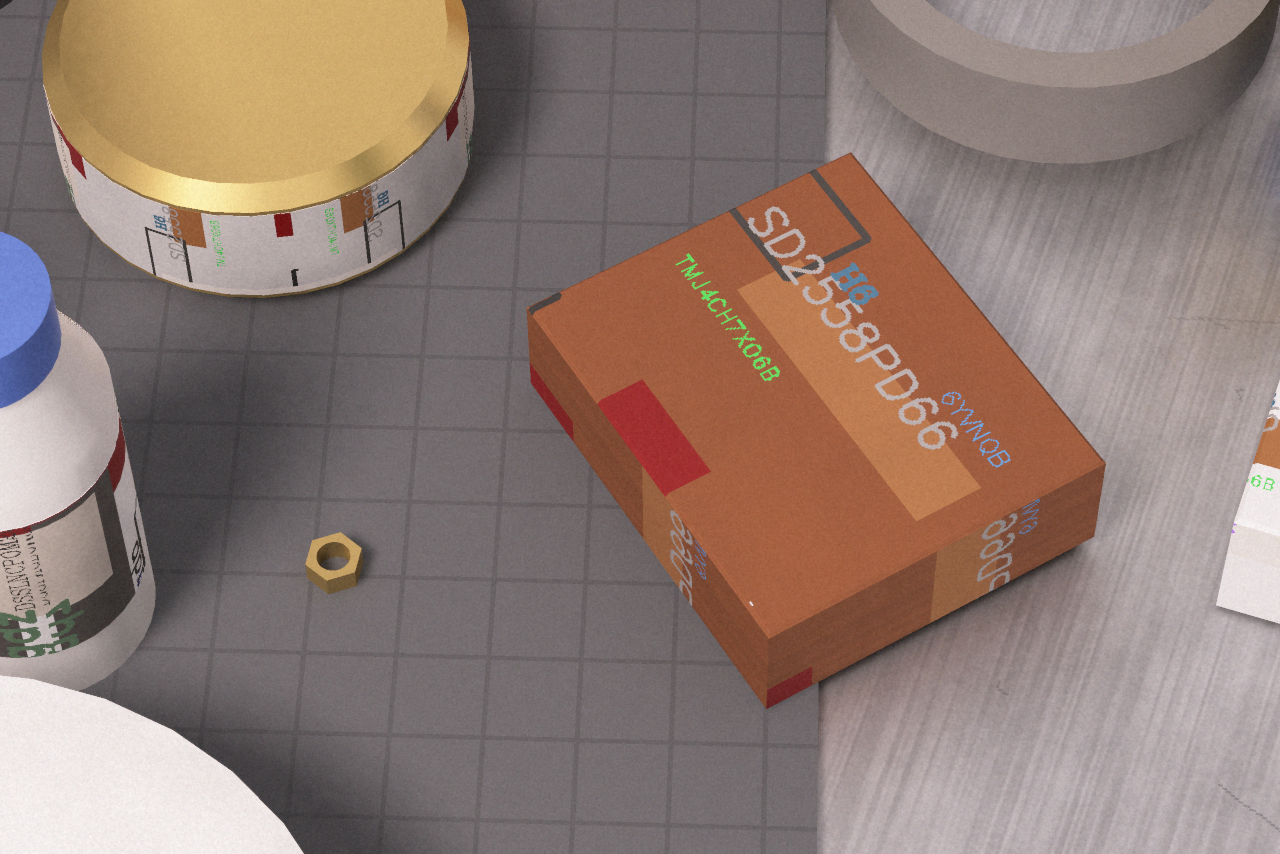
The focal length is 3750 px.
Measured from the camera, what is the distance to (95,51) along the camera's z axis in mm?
740

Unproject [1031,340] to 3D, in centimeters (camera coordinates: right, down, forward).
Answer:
(7.8, -1.7, 74.4)

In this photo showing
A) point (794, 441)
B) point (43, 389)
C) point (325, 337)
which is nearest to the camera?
point (43, 389)

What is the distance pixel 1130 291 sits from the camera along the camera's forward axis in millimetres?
751

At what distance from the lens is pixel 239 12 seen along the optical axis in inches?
29.36

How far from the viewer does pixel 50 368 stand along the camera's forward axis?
63.7 cm

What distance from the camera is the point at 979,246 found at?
758mm

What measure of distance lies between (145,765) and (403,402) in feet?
0.383

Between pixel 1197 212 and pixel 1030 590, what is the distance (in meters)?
0.099

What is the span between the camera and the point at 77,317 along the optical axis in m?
0.746

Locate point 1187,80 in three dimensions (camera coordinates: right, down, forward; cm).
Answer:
(11.1, -7.0, 75.7)

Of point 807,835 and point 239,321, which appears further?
point 239,321

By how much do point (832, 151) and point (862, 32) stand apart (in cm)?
2.6

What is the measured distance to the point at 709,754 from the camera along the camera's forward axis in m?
0.687

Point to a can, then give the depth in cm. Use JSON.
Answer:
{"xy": [260, 133], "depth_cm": 72.8}

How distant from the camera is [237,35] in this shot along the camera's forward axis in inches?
29.22

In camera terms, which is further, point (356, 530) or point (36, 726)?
point (356, 530)

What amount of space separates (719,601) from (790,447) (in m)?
0.032
